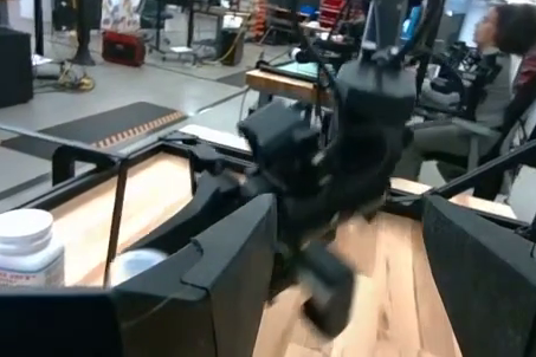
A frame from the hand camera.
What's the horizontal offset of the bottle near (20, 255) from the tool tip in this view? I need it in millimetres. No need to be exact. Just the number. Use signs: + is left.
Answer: 235
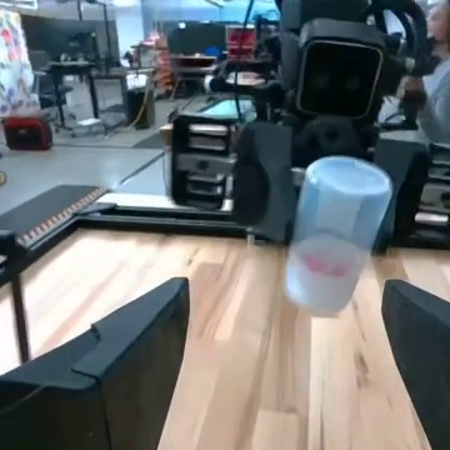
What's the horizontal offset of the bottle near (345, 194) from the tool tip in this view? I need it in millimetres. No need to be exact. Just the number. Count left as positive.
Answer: -23
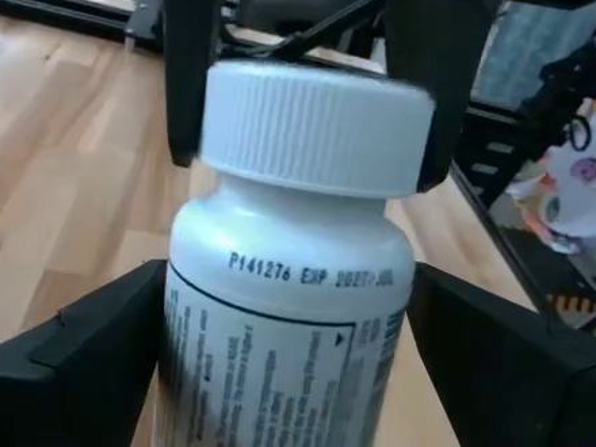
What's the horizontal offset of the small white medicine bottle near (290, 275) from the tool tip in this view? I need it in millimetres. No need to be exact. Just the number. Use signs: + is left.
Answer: 4
